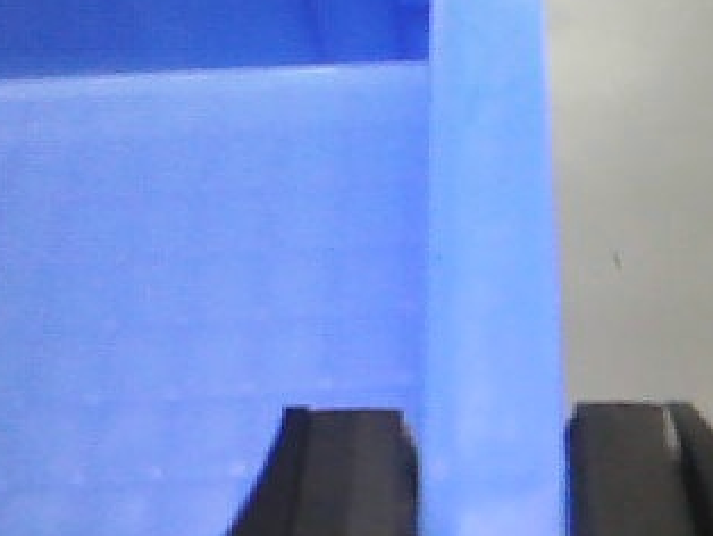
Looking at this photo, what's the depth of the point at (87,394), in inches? It's about 11.8in away.
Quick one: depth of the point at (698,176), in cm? Estimated at 140.7cm.
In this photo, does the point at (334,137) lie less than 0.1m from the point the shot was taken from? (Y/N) N
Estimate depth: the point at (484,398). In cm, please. Roughly 10.2cm from the viewpoint.
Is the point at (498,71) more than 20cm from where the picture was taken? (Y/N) N
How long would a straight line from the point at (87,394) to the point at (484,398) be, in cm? Looks like 21.5cm.
